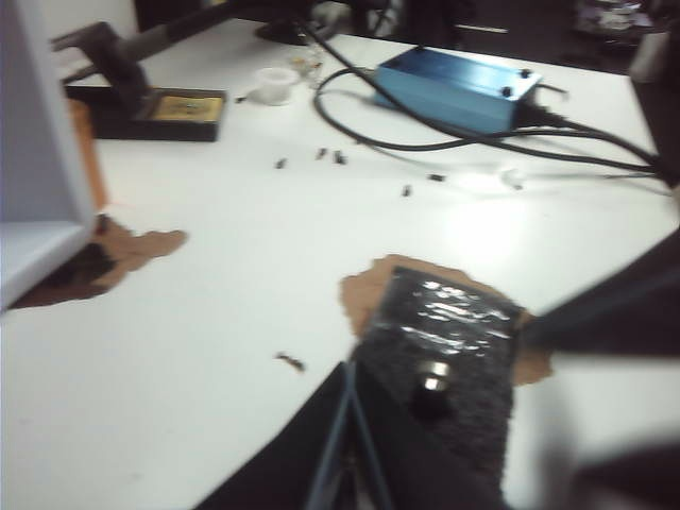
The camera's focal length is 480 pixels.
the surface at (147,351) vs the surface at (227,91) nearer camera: The surface at (147,351).
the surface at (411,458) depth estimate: 6.5 cm.
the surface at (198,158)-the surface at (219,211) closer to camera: The surface at (219,211).
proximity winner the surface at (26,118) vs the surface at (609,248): The surface at (26,118).
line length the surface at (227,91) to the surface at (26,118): 26.9 cm.
